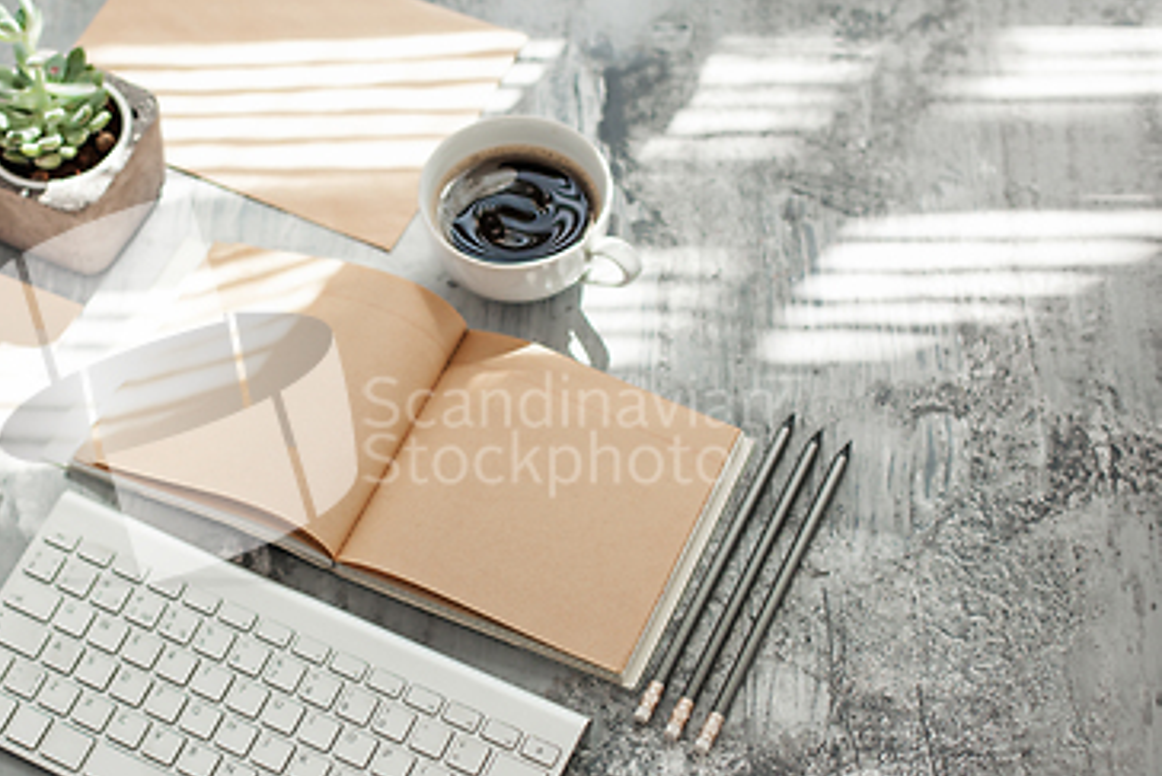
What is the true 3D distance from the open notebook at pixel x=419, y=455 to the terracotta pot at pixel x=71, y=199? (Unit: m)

0.222

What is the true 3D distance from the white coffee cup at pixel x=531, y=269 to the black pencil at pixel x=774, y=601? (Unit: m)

0.202

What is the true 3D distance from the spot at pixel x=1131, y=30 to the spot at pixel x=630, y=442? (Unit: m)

0.391

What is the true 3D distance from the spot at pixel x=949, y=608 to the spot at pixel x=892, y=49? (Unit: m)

0.328

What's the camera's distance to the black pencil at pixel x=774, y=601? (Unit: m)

0.853

